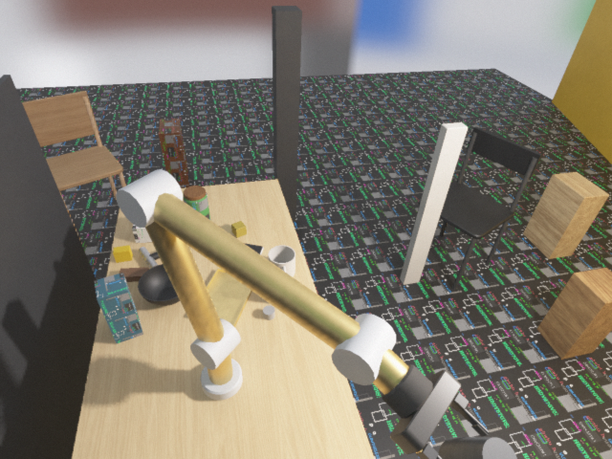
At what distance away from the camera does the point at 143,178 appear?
713 mm

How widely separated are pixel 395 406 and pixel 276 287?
0.260 m

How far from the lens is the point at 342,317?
65.1cm

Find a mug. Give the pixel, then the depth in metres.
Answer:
(283, 257), 1.350 metres

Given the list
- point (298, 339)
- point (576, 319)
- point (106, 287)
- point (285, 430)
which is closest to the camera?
point (285, 430)

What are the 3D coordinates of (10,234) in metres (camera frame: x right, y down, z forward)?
(-0.867, 0.015, 1.175)

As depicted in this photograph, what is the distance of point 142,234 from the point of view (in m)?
1.391

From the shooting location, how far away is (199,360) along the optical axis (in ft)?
2.985

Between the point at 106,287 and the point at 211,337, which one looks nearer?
the point at 211,337

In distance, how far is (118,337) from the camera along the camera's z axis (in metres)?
1.080

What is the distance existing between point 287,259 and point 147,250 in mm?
488

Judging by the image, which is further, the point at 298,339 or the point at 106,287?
the point at 298,339

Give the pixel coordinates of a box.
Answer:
(118, 307)

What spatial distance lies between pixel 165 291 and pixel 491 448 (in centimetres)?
97.6

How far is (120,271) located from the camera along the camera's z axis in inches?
50.09

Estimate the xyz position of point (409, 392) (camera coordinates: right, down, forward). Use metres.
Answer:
(0.157, 0.246, 0.604)

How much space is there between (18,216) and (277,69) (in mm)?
1537

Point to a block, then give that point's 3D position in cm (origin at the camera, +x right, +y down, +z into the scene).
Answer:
[133,273], at (-54.6, 14.1, 126.5)

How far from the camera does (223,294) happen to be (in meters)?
1.242

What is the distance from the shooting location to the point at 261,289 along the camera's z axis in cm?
66.4
